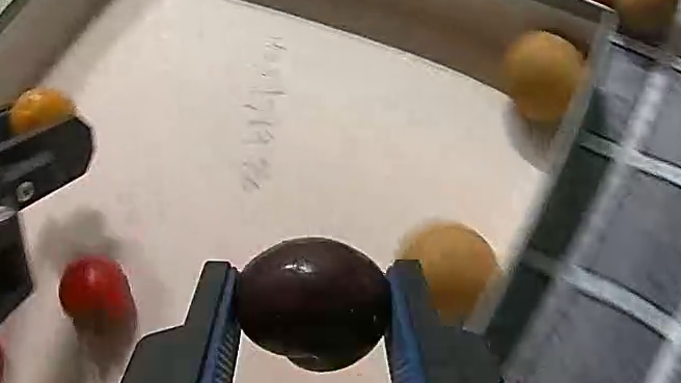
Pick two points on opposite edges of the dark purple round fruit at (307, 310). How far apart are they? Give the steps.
Real span ≈ 2.3 cm
Edges: (285, 356), (342, 243)
Apparent span = √((342 - 285)² + (356 - 243)²) = 127 px
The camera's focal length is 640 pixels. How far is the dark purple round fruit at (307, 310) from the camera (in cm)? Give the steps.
Distance from the camera = focal length × real span / apparent span = 640 × 2.3 / 127 = 11.6 cm
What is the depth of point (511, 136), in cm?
19.0
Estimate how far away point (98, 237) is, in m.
0.206
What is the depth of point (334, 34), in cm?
22.8
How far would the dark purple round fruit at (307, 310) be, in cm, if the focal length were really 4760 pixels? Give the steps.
Distance from the camera = focal length × real span / apparent span = 4760 × 2.3 / 127 = 86.2 cm
